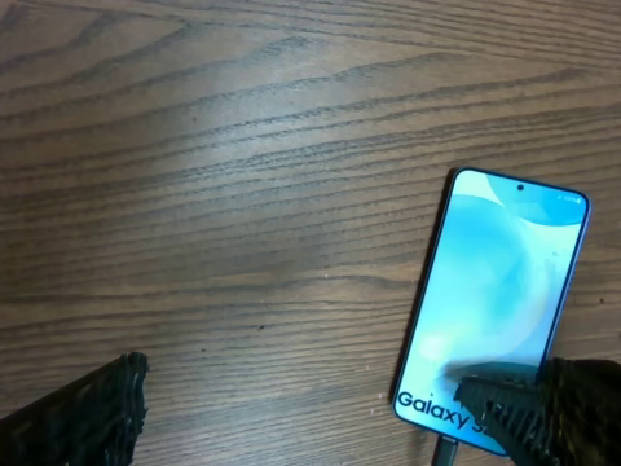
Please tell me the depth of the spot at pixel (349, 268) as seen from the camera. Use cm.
24 centimeters.
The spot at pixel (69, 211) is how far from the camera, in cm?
20 centimeters.
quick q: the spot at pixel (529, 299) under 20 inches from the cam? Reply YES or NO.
YES.
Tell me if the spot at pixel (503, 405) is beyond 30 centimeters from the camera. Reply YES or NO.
NO.
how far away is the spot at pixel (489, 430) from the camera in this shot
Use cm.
22 centimeters.
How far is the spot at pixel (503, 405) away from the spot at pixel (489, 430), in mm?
18 millimeters.
